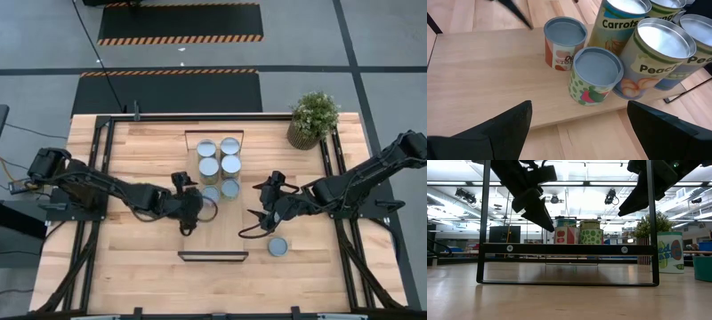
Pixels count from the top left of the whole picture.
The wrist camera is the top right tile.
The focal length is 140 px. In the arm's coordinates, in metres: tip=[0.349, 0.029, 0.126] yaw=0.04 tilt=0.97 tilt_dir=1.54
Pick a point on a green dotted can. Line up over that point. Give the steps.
Green dotted can: at (596, 75)
Spot straight below the gripper: (566, 142)
Error right in the picture ≈ 0.026 m
Error up in the picture ≈ 0.060 m
Picture right, in the arm's axes = (cos(yaw), sin(yaw)) = (cos(0.04), sin(0.04)) = (0.999, 0.040)
Picture up, in the arm's axes = (-sin(yaw), cos(yaw)) = (-0.040, 0.999)
Move = error right × picture right + error up × picture up = 0.026 × (0.999, 0.040) + 0.060 × (-0.040, 0.999) = (0.024, 0.061) m
New position = tip + move = (0.349, 0.029) + (0.024, 0.061) = (0.373, 0.090) m
Distance to move = √(0.024² + 0.061²) = 0.066 m
Lined up already (within 0.02 m)? 0.066 ≥ 0.02, so no
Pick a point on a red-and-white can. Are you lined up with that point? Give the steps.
Red-and-white can: at (565, 42)
Spot straight below the gripper: (566, 142)
Error right in the picture ≈ -0.011 m
Error up in the picture ≈ 0.117 m
Picture right, in the arm's axes = (cos(yaw), sin(yaw)) = (cos(0.04), sin(0.04)) = (0.999, 0.040)
Picture up, in the arm's axes = (-sin(yaw), cos(yaw)) = (-0.040, 0.999)
Move = error right × picture right + error up × picture up = -0.011 × (0.999, 0.040) + 0.117 × (-0.040, 0.999) = (-0.016, 0.116) m
New position = tip + move = (0.349, 0.029) + (-0.016, 0.116) = (0.333, 0.145) m
Distance to move = √((-0.016)² + 0.116²) = 0.117 m
Lined up (within 0.02 m)? 0.117 ≥ 0.02, so no
